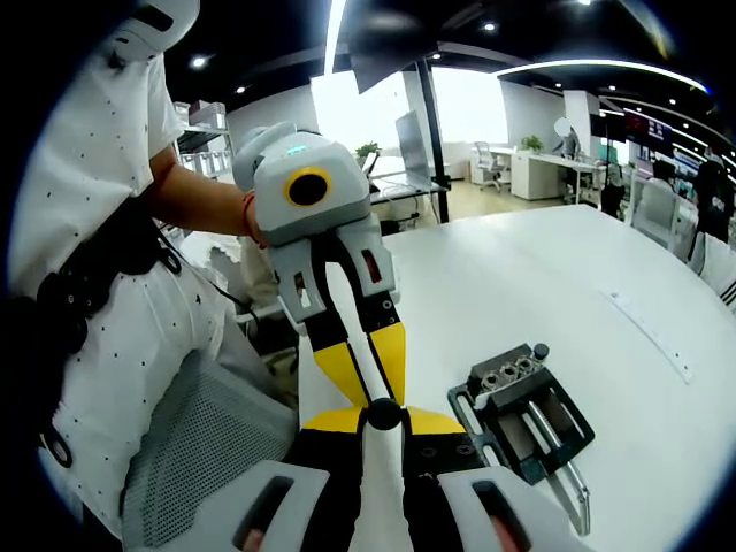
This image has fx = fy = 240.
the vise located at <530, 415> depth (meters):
0.192
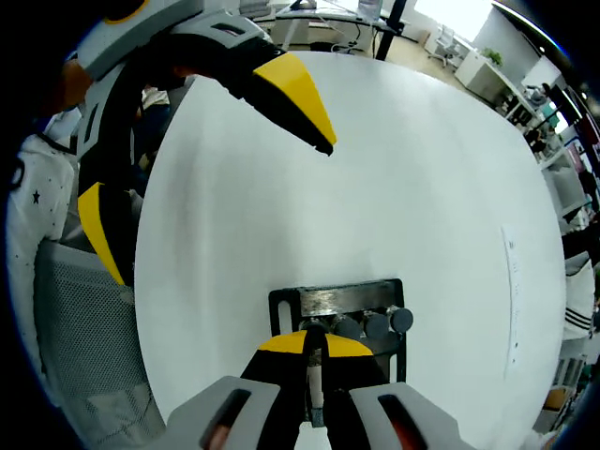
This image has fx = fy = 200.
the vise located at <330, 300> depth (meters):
0.147
